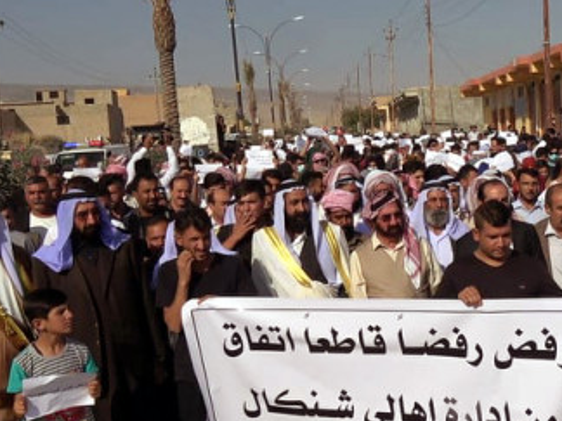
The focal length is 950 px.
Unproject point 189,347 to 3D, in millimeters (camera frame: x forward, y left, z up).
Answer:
(4937, 456, -697)

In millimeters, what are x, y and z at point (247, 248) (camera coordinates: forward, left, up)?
(5676, 193, -225)

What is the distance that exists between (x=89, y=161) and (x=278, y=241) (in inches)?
737

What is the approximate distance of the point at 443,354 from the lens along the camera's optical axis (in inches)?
173

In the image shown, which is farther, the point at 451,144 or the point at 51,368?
the point at 451,144

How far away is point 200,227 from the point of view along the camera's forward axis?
499 cm

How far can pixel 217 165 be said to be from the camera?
14.3 metres

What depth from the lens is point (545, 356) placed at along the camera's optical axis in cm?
417

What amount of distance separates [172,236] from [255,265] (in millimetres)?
582

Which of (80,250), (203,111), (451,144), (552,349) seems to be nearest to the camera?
(552,349)

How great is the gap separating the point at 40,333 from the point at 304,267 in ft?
5.34

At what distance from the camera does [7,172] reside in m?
11.2

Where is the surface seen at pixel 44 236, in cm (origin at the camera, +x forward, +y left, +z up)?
(615, 145, -16)

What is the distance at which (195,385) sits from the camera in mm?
5004

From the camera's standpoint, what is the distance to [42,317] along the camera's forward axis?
4.41 meters

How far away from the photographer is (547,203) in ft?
18.4

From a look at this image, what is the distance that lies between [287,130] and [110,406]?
62073 mm

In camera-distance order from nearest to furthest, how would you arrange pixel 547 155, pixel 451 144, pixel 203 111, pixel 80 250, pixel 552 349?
pixel 552 349 < pixel 80 250 < pixel 547 155 < pixel 451 144 < pixel 203 111

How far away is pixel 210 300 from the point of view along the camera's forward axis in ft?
16.0

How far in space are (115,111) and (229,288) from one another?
54.0 m

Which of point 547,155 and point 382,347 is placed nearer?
point 382,347

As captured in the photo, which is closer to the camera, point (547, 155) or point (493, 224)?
point (493, 224)

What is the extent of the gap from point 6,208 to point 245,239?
3125 mm
